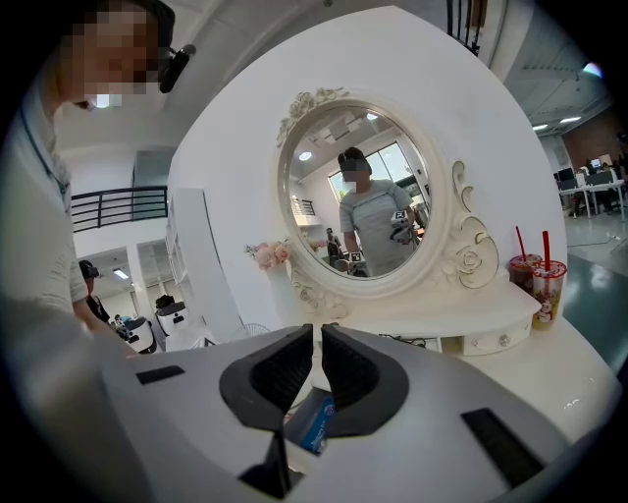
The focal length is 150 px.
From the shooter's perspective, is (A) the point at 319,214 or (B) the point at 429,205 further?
(A) the point at 319,214

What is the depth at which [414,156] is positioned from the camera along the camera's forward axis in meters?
0.309

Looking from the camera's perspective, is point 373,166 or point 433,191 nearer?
point 433,191

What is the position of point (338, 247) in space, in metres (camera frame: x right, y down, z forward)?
(0.074, -0.017, 0.495)

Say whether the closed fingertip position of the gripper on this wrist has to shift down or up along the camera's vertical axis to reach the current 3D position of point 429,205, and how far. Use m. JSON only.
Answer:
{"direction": "up", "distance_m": 0.172}

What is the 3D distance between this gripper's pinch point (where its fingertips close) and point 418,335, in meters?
0.299

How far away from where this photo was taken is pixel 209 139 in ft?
2.938

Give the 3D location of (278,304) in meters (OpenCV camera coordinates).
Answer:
(-0.128, 0.175, 0.476)

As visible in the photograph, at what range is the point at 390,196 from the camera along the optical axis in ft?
1.253

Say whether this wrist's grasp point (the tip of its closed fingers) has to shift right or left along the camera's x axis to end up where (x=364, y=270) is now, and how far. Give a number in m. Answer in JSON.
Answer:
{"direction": "right", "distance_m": 0.159}

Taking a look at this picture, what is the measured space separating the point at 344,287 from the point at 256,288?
55.1 centimetres

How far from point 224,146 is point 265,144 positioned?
487 millimetres

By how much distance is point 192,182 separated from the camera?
1.187m

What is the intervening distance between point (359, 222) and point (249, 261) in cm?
61.9

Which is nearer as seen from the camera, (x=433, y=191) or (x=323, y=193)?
(x=433, y=191)

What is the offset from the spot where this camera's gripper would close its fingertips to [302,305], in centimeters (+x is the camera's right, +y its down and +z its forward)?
(-4.2, 13.8, 40.9)

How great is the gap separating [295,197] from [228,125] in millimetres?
823

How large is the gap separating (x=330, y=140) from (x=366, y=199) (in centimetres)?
24.5

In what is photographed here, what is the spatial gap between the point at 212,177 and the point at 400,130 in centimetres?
119.0

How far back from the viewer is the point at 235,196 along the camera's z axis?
0.749 metres

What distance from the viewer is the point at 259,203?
25.27 inches

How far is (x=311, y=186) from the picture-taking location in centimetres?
50.8

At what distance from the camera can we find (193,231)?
92.7cm

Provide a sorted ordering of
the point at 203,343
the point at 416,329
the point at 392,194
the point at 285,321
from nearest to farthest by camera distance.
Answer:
the point at 203,343 → the point at 416,329 → the point at 392,194 → the point at 285,321

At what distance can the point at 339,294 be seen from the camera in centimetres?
46.7

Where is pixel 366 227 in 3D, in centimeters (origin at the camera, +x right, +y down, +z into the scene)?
(15.4, -7.6, 43.6)

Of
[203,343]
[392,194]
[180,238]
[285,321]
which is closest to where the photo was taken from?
[203,343]
